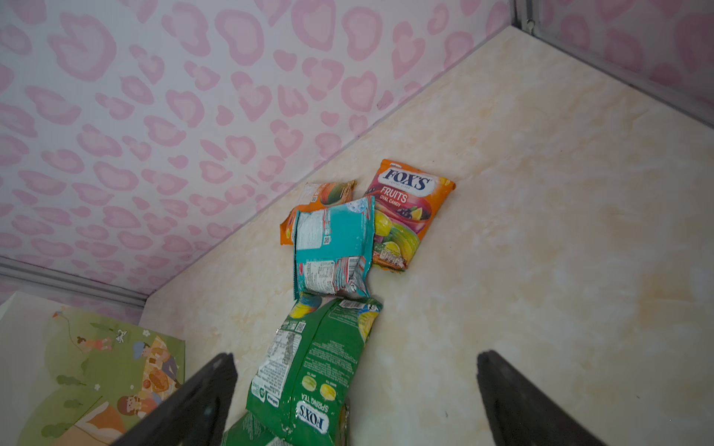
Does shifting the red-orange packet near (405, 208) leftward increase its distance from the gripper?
no
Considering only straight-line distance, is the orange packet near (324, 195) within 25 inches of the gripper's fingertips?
yes
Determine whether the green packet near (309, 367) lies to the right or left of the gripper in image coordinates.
left
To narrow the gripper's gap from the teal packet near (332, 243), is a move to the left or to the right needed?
left
